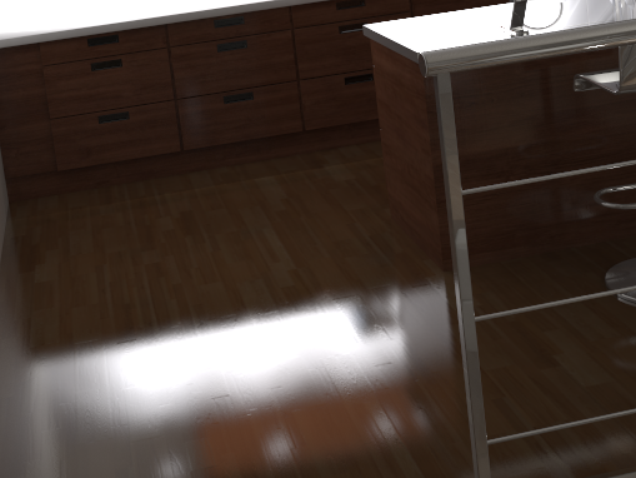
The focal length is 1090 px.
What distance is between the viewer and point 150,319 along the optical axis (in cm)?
387

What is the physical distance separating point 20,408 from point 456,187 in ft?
5.20

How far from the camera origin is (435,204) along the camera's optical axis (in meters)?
3.93

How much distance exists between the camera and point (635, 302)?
3627 mm

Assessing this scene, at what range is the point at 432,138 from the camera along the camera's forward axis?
384cm

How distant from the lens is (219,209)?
4881mm

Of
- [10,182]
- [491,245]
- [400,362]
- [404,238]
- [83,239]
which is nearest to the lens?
[400,362]

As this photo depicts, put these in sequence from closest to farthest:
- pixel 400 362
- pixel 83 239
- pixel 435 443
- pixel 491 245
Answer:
pixel 435 443, pixel 400 362, pixel 491 245, pixel 83 239

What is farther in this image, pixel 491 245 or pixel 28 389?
pixel 491 245

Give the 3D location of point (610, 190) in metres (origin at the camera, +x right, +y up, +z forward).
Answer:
(0.98, 0.17, 3.80)

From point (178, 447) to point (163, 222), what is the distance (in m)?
1.84

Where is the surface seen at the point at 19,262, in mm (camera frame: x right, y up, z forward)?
(-1213, -97, 4523)

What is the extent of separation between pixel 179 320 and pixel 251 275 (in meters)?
0.40

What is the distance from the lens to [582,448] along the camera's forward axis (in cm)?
291

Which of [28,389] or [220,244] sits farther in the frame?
[220,244]

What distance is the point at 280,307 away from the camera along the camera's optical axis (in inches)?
152

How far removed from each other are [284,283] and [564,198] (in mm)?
1038

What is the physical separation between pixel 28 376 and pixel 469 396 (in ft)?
5.01

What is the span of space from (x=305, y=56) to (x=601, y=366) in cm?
256

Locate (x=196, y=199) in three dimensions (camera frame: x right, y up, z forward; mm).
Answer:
(-549, 174, 5045)

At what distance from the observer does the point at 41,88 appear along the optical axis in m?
5.14

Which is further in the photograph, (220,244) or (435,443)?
(220,244)

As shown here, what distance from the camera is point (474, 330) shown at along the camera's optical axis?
264 cm
